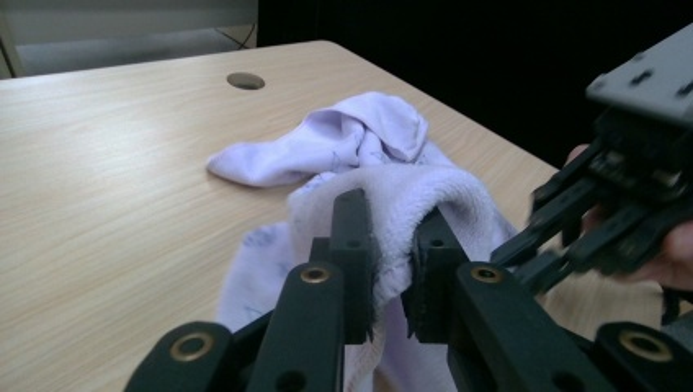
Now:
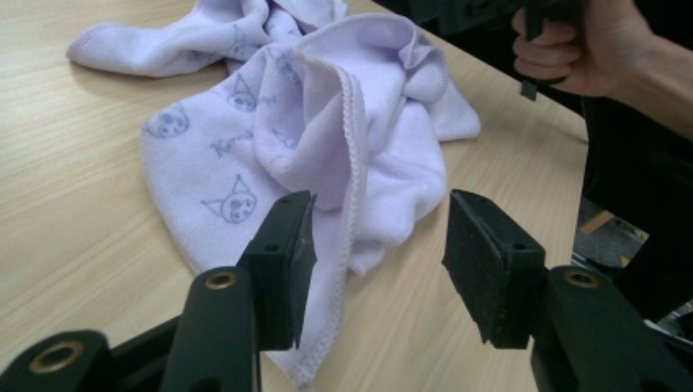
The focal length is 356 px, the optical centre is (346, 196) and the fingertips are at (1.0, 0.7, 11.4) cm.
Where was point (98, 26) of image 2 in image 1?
[231, 148]
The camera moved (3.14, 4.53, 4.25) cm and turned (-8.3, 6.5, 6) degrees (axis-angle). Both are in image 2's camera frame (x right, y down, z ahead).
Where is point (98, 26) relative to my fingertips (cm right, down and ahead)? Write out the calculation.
Match in image 1: (231, 148)
Lens distortion: small
With the camera's turn undone = (231, 148) rotated by (8.3, -6.5, -6) degrees = (173, 106)
Disparity in y = 106 - 26 = 80 px
Pixels from centre = 106 - 196 = -90 px
Depth = (focal length * move down - pixels from centre * move ahead) / disparity = (356 * 4.53 - (-90) * 4.25) / 80 = (1612.68 - (-382.5)) / 80 = 1995.18 / 80 = 24.9 cm
Right of the camera ~ -17.6 cm
Down from the camera ~ -12.0 cm
From the fingertips = (right, down, depth) - fingertips = (-17.6, -12.0, 24.9) - (1.0, 0.7, 11.4) = (-18.6, -12.7, 13.5) cm
If I closed now, would that point be between the fingertips? no
